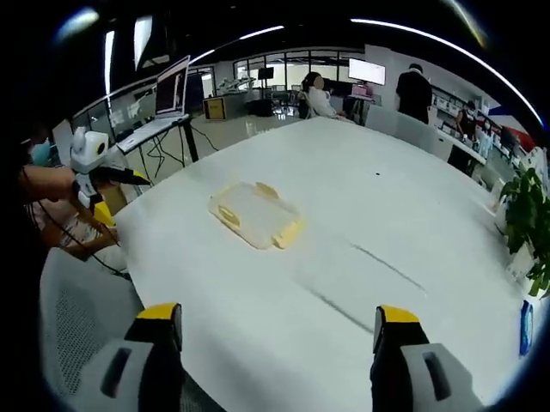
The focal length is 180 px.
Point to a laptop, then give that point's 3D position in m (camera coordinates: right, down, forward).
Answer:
(172, 90), at (-0.406, -0.505, 0.489)

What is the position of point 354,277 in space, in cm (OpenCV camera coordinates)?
(11.3, 8.4, 23.4)

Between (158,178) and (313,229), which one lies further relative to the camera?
(158,178)

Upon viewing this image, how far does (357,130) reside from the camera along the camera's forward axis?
772mm

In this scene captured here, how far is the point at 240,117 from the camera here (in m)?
3.787

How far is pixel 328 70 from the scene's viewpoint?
3155 millimetres

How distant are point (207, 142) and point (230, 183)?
2.608 m

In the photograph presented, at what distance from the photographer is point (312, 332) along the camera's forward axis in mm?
183

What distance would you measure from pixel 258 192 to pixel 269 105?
161.04 inches

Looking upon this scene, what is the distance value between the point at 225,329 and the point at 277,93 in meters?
4.649

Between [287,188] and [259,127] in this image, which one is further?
[259,127]

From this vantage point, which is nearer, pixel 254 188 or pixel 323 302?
pixel 323 302

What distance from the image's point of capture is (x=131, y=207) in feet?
1.251

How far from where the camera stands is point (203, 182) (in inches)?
17.20

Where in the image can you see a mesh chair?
(77,326)

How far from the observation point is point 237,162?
505 millimetres

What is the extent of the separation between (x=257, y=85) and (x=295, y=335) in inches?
188.81

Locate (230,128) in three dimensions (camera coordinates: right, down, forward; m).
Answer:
(-0.867, -1.744, 3.095)

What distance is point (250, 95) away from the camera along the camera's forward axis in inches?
143.19
